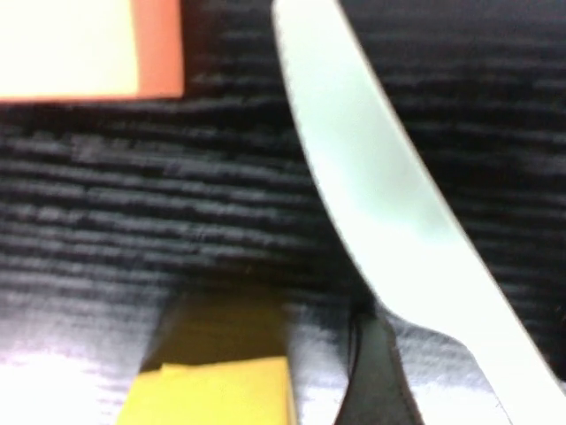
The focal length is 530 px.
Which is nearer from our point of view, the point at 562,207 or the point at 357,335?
the point at 357,335

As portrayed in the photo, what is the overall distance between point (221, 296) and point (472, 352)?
0.209 ft

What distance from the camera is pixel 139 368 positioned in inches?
5.37

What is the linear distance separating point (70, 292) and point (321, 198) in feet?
0.217

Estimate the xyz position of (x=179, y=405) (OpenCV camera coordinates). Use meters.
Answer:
(-0.020, 0.038, 0.110)

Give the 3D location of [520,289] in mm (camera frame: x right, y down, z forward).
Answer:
(57, 16, 128)

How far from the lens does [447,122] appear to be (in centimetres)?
11.9

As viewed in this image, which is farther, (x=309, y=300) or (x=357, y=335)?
(x=309, y=300)

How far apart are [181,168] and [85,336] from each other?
0.164 ft

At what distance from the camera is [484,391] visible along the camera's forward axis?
0.136m

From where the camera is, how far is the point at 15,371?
0.137 metres

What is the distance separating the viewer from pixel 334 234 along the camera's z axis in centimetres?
12.7

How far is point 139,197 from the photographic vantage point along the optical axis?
127mm

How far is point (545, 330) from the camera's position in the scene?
130mm

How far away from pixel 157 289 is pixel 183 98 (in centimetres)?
4.7

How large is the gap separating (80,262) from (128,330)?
0.068 ft

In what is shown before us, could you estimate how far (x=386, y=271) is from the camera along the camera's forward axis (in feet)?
0.418

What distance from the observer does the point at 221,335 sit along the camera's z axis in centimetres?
13.3

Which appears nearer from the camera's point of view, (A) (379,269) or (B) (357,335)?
(B) (357,335)

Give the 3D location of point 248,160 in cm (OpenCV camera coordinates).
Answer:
(-0.7, -1.4, 12.3)
